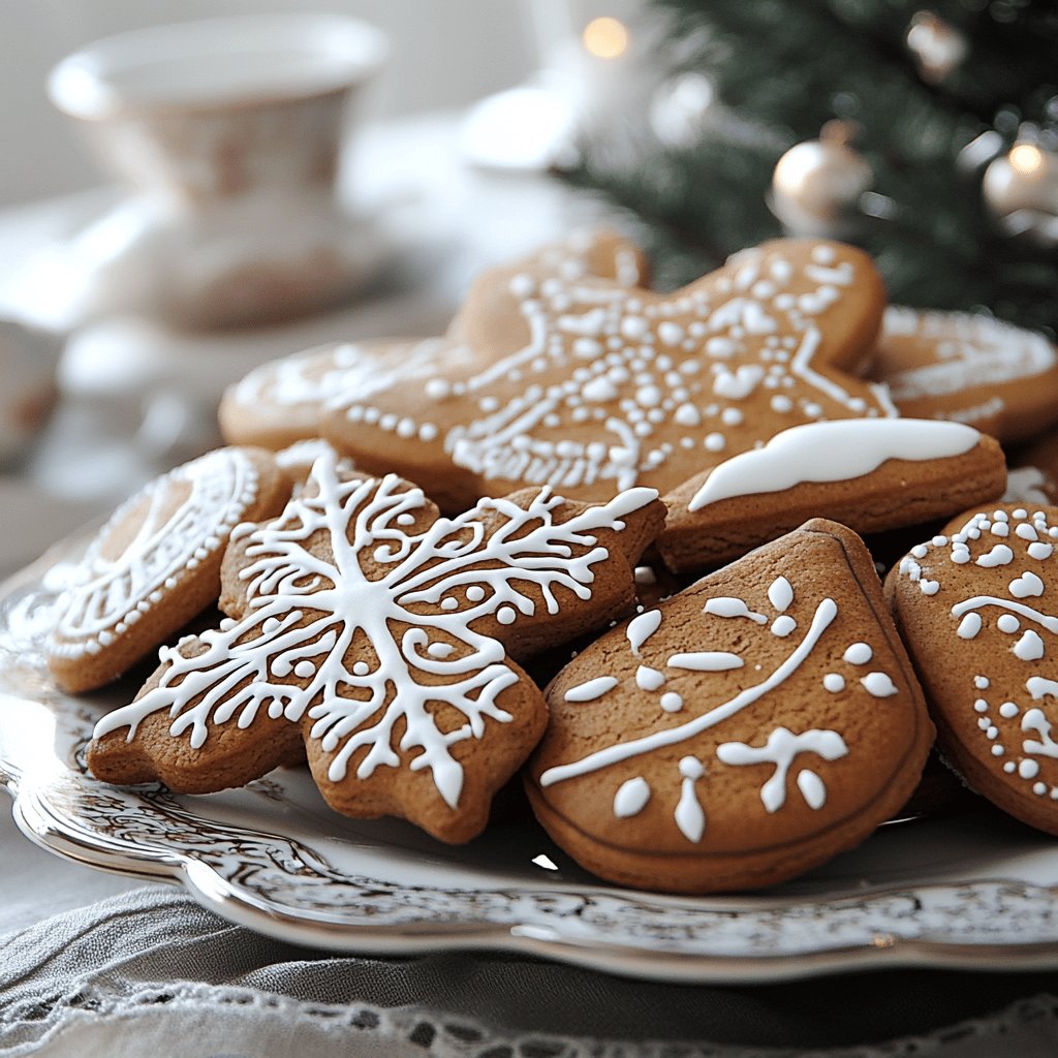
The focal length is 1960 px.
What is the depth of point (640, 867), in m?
0.27
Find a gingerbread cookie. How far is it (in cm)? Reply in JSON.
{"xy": [384, 647], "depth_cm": 29.0}
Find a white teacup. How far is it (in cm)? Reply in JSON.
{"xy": [220, 165], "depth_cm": 47.6}
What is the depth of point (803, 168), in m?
0.39
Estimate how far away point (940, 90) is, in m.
0.41
